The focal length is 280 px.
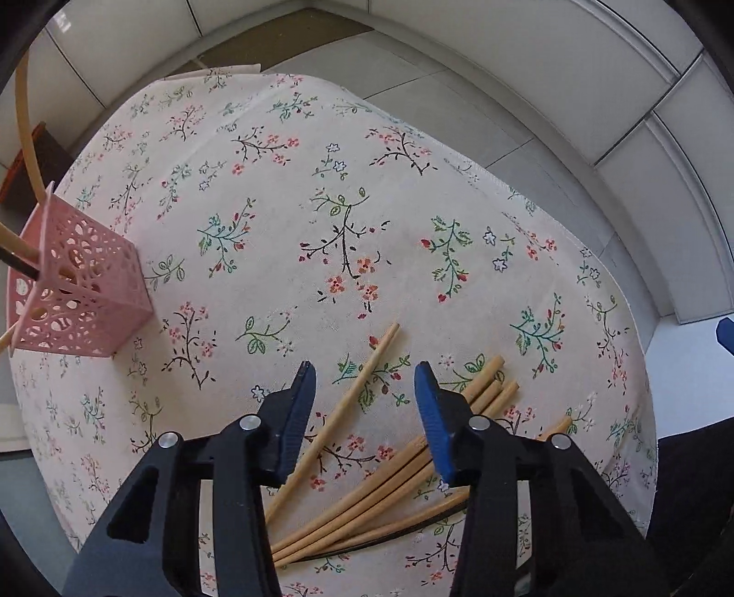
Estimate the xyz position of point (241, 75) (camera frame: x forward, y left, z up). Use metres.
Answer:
(0.207, 0.133, 0.237)

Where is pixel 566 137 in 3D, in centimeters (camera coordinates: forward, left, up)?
(40.4, -41.6, 33.8)

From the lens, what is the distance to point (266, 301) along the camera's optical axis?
6.34 inches

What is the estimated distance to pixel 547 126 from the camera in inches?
17.24

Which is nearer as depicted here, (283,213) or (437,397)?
(437,397)

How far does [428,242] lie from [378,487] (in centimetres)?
15.1

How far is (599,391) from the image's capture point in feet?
0.490

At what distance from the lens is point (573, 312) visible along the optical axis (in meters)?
0.161

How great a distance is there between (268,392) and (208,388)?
42mm

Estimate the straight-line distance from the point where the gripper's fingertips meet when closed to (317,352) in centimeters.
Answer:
3.8

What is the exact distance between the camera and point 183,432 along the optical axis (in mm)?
144

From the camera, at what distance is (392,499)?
0.137 meters

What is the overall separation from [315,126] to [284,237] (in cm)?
9.7

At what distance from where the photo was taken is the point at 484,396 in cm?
14.8

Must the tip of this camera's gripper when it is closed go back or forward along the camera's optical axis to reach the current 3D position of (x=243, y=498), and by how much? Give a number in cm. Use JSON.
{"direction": "back", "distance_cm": 8.2}

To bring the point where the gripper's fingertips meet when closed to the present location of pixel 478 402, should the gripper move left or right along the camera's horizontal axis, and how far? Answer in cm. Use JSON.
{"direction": "right", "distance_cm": 6.4}

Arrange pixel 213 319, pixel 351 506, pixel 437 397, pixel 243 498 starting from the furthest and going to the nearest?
pixel 213 319
pixel 351 506
pixel 437 397
pixel 243 498

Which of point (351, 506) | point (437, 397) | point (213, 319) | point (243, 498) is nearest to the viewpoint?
point (243, 498)

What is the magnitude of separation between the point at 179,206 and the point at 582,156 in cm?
67.2

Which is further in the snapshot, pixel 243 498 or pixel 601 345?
pixel 601 345

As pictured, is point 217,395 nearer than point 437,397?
No

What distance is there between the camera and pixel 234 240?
0.168 metres

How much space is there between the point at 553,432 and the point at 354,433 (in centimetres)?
13.4

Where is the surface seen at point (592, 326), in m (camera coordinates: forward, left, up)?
(0.160, -0.168, -0.020)

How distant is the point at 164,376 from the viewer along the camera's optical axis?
0.494 feet

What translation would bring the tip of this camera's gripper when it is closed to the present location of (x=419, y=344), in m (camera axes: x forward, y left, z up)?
(0.027, -0.030, 0.010)

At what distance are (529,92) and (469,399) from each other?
620 mm
